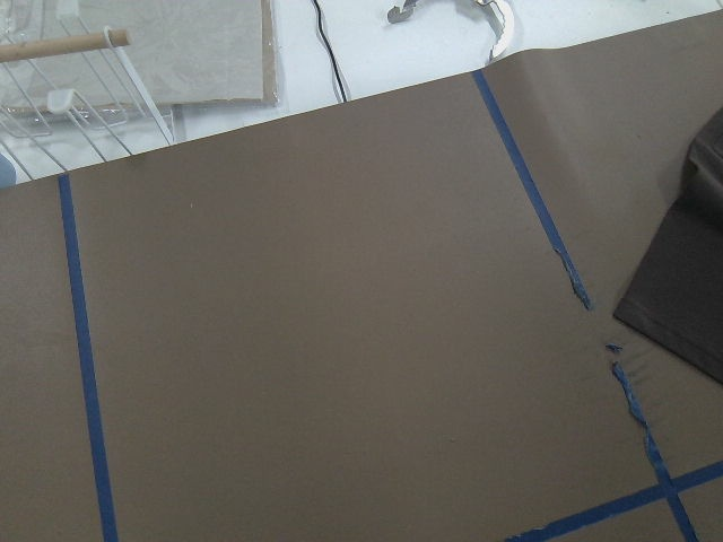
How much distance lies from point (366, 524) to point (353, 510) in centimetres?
1.3

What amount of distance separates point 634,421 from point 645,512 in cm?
6.5

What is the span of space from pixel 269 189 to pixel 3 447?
0.959 feet

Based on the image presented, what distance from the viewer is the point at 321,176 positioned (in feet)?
1.570

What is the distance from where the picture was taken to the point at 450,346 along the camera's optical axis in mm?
428

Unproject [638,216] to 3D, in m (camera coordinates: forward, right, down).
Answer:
(0.468, 0.247, -0.052)

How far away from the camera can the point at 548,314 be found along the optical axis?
0.437 meters

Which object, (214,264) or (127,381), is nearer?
(127,381)

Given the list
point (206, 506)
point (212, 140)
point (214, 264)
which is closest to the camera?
point (206, 506)

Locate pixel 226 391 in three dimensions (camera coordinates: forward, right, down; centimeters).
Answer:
(41.4, -10.7, 9.2)

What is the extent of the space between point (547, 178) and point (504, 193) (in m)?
0.043

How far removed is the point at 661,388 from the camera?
0.417 m

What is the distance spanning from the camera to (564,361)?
1.391ft

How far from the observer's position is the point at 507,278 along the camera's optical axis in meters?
0.447

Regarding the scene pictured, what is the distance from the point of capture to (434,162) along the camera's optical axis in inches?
19.06

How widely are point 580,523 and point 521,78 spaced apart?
15.62 inches

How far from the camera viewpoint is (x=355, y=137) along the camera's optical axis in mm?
492

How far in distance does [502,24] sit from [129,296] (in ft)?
1.788

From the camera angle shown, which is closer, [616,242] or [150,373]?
[150,373]

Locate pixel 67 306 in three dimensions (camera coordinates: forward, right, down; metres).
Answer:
(0.436, -0.245, 0.027)

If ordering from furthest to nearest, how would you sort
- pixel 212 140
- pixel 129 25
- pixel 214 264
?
pixel 129 25, pixel 212 140, pixel 214 264

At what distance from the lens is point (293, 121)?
49.7 cm

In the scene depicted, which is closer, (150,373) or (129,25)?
(150,373)
